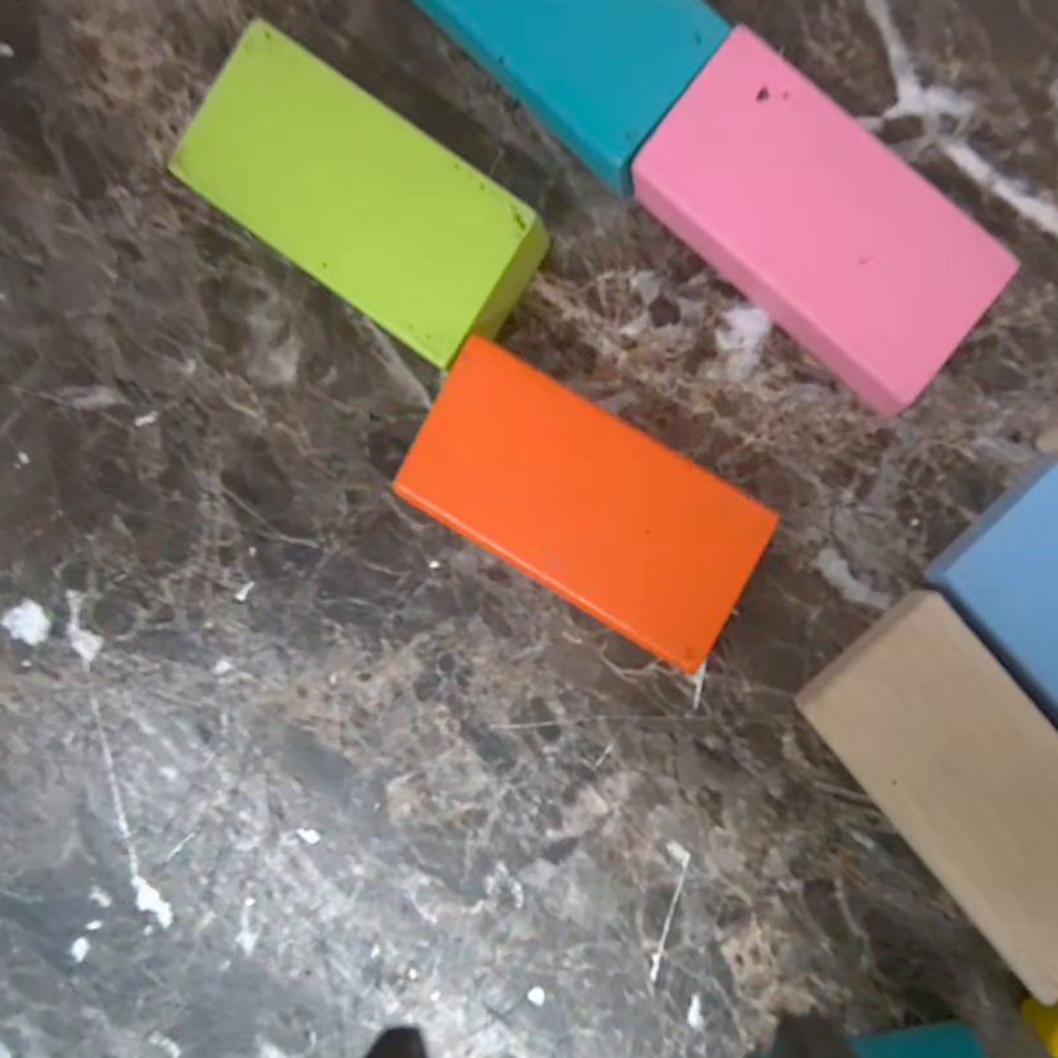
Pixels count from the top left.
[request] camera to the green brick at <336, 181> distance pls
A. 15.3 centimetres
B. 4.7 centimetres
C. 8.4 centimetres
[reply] A
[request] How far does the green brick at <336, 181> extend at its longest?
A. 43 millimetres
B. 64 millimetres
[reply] B
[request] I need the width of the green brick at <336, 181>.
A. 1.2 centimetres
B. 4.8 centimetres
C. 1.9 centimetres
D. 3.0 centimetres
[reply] D
